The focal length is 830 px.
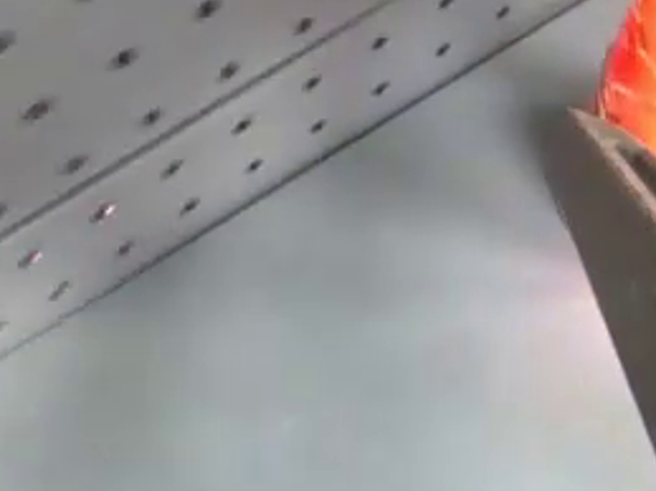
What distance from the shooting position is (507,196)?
0.277 metres

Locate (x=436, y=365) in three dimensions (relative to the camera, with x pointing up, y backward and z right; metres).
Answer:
(-0.034, -0.253, 0.029)

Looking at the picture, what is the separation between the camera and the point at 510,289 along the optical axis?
0.864 feet

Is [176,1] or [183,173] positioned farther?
[183,173]

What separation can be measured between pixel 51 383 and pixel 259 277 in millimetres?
73

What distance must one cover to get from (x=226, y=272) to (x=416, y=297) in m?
0.058

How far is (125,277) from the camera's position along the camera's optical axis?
0.263 m

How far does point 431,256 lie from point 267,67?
80 mm

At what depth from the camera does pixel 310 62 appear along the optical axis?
0.243 m

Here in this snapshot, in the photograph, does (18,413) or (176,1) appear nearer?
(176,1)

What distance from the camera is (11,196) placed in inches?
8.12

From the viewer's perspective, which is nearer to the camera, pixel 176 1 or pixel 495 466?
pixel 176 1

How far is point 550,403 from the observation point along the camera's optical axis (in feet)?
0.813

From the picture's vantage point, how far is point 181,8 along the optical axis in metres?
0.197

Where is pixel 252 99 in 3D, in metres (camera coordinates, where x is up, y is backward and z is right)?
(0.042, -0.239, -0.022)

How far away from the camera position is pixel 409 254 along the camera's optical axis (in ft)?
0.884

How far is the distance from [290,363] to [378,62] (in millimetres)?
96

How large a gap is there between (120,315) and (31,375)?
33mm

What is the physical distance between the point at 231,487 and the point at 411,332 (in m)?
0.069

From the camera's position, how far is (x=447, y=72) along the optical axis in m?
0.291

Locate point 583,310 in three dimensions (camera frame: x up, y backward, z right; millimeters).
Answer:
(-18, -260, 71)
